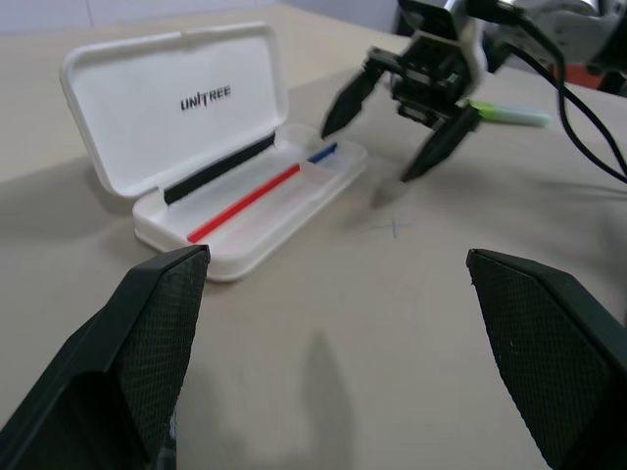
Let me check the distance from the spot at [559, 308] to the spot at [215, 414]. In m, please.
0.138 meters

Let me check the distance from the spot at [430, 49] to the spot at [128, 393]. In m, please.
0.290 meters

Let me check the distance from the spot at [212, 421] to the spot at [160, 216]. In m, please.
0.129 meters

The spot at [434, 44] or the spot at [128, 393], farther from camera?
the spot at [434, 44]

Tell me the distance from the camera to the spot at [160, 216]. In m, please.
0.234 meters

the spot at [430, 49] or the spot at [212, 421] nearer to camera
the spot at [212, 421]

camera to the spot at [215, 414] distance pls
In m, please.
0.158 meters

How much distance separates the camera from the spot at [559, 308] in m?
0.067 meters

